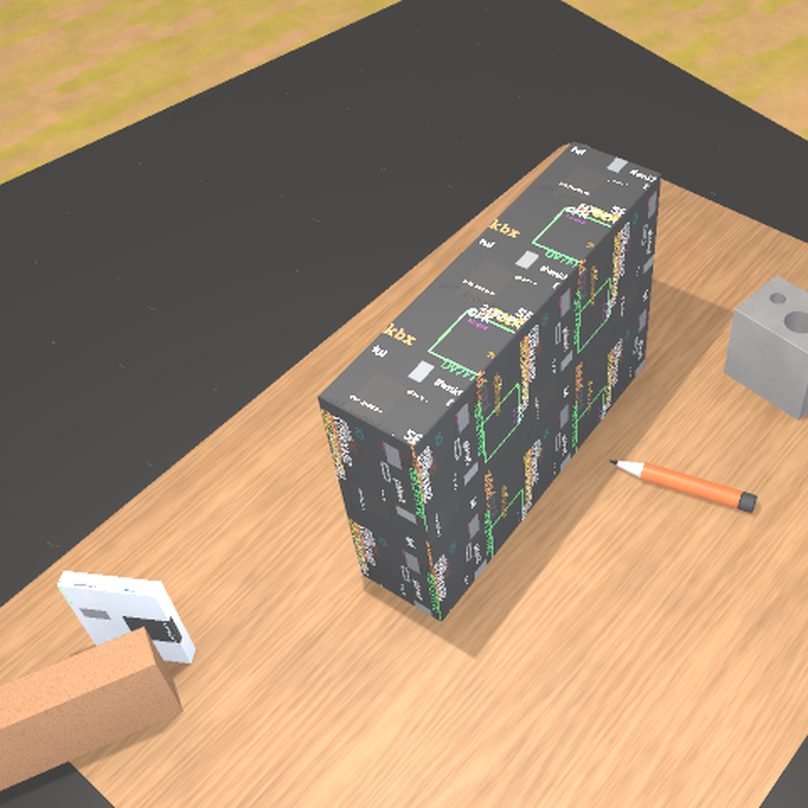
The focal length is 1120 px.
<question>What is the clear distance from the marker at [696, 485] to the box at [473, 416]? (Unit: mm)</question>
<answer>Roughly 25 millimetres</answer>
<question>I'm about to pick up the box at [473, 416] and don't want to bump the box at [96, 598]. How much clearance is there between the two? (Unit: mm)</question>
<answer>Roughly 110 millimetres</answer>
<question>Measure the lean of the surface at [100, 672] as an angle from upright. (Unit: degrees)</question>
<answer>Roughly 90°</answer>
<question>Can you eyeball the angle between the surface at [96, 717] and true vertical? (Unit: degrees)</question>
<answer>Roughly 0°</answer>
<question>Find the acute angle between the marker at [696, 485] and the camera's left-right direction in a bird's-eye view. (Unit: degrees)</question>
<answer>Roughly 26°</answer>
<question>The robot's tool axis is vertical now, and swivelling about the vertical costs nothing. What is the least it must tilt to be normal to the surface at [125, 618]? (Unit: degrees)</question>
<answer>Roughly 90°</answer>
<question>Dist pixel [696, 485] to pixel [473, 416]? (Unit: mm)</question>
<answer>Roughly 199 millimetres</answer>
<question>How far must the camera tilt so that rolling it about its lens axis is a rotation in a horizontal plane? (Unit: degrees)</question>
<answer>Roughly 41°</answer>
